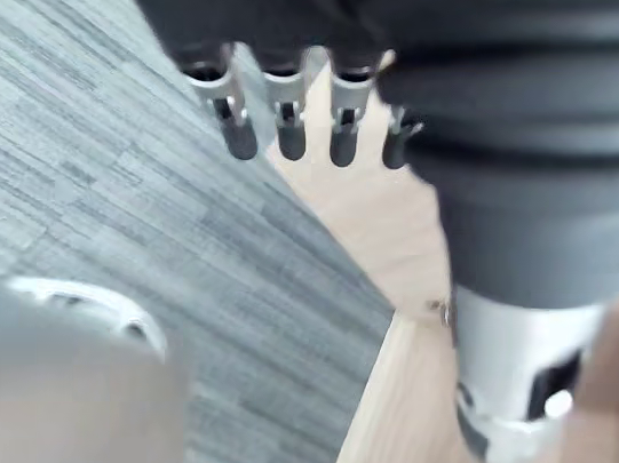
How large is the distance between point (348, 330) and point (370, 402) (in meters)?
0.135

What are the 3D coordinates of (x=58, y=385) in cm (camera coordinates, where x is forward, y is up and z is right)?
(10.0, -4.3, -6.9)

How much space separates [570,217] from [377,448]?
0.636 meters

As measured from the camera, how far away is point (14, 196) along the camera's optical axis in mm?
512

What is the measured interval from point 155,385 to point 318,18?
130 millimetres

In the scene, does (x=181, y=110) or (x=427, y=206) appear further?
(x=181, y=110)

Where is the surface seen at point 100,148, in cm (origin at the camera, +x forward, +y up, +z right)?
(57.8, 12.9, -32.5)

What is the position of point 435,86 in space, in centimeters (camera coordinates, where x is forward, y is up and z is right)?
(6.1, 2.6, 2.2)

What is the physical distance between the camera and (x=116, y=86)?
0.618 m

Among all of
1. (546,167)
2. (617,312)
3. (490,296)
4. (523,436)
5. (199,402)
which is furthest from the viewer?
(199,402)

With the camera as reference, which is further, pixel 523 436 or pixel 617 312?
pixel 617 312

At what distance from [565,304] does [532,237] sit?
22mm

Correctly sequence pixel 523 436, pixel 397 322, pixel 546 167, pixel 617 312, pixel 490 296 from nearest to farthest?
pixel 546 167 < pixel 490 296 < pixel 523 436 < pixel 617 312 < pixel 397 322

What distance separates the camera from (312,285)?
26.17 inches

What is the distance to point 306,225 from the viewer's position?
27.36 inches

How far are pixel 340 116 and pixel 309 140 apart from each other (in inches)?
14.30

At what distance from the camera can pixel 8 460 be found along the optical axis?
0.277 feet

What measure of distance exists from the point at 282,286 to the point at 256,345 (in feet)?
0.368

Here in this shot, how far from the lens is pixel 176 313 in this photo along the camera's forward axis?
55.3cm

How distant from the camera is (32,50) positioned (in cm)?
57.9

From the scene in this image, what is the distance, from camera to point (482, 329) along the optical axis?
9.0 cm

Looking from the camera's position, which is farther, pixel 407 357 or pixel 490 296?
pixel 407 357

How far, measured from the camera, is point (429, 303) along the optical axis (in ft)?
1.832
